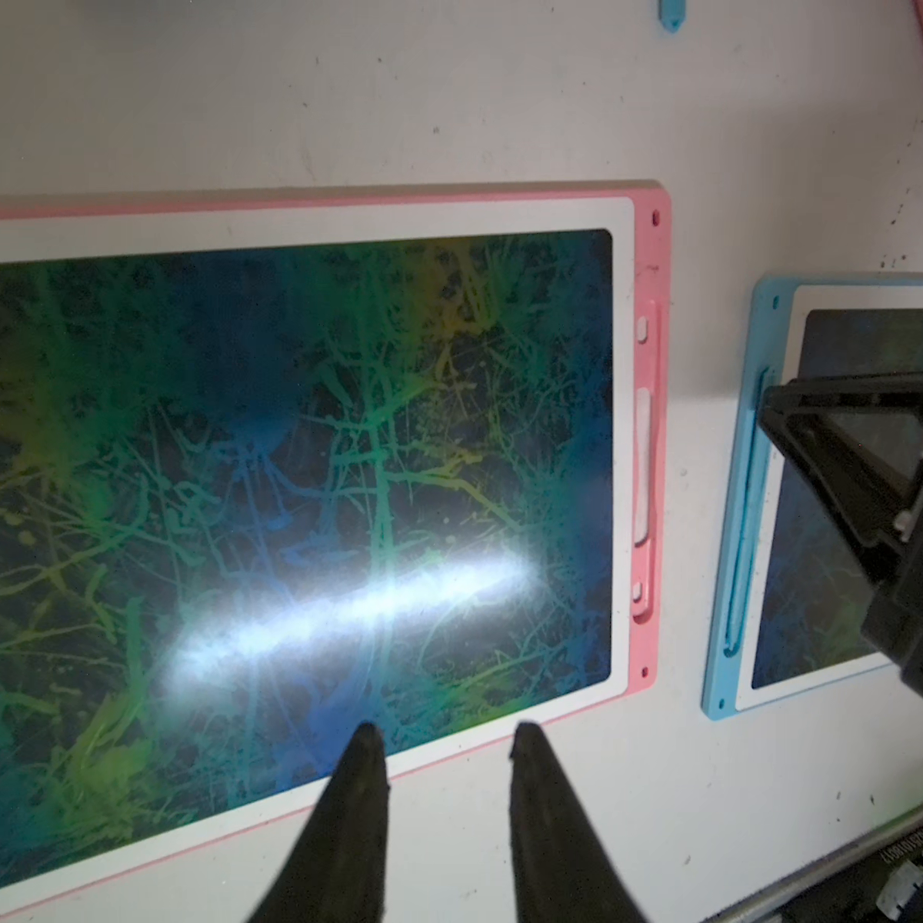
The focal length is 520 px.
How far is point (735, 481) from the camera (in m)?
0.218
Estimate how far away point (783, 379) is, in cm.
21.5
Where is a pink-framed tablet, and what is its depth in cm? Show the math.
Position in the image: (173, 485)
Edges: (185, 196), (202, 845)
Span in the image = sqrt((202 - 185)**2 + (845 - 196)**2) = 649 px
Physical span ~ 19.5 cm
Depth = focal length * physical span / span in the image = 520 * 19.5 / 649 = 15.6 cm
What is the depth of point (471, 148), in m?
0.157
